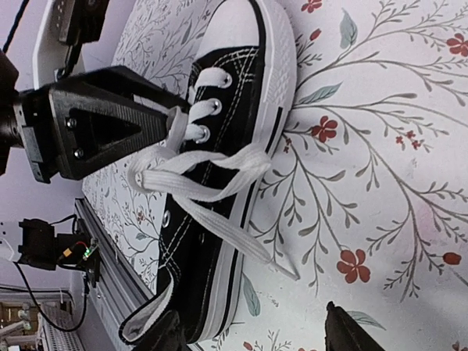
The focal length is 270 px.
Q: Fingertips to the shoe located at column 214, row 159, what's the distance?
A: About 70 millimetres
